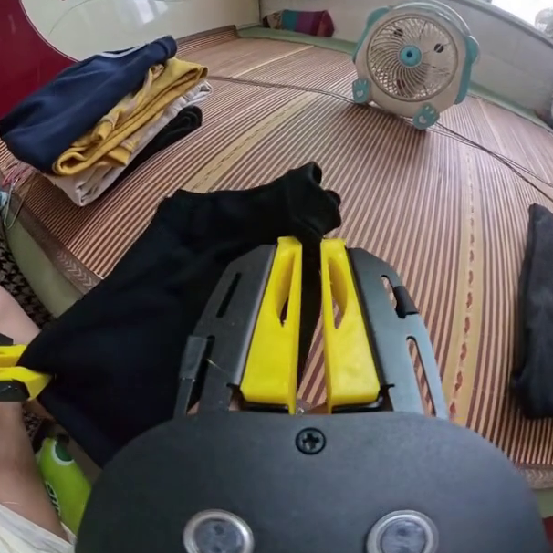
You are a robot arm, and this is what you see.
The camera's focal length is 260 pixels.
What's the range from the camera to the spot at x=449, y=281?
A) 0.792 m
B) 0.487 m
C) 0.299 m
C
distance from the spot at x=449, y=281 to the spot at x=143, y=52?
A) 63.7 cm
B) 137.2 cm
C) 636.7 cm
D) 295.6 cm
A
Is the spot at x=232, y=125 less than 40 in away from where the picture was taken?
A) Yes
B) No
A
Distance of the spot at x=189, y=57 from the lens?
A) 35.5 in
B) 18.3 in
A
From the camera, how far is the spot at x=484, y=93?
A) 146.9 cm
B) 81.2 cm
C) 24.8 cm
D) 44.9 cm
B
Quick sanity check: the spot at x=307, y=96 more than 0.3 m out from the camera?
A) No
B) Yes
B
